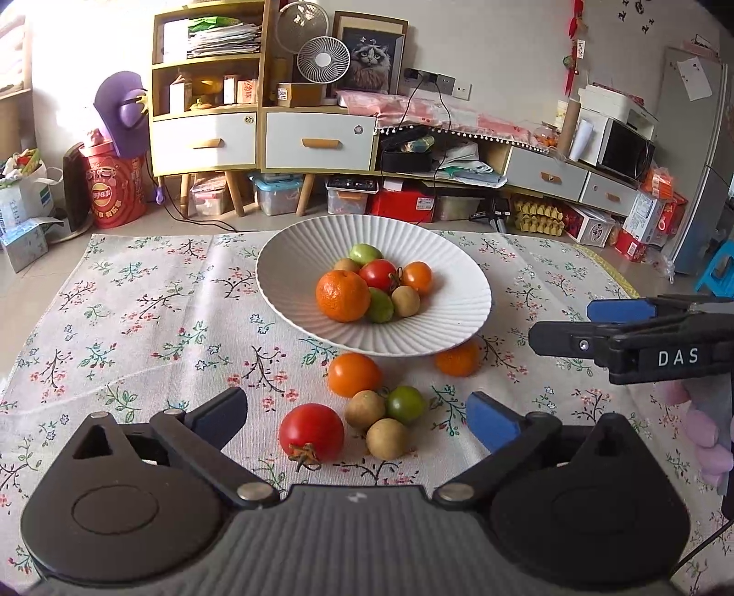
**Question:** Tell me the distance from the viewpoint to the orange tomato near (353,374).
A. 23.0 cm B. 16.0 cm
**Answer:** A.

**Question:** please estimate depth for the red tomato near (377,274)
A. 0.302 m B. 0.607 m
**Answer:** A.

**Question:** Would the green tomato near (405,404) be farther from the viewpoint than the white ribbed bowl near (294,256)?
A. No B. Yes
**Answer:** A.

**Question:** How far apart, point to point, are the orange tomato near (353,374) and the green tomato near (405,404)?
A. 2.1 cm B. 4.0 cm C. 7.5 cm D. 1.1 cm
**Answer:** B.

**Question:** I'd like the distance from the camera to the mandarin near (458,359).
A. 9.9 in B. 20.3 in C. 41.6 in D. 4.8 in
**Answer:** A.

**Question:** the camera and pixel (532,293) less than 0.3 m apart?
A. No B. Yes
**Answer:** A.

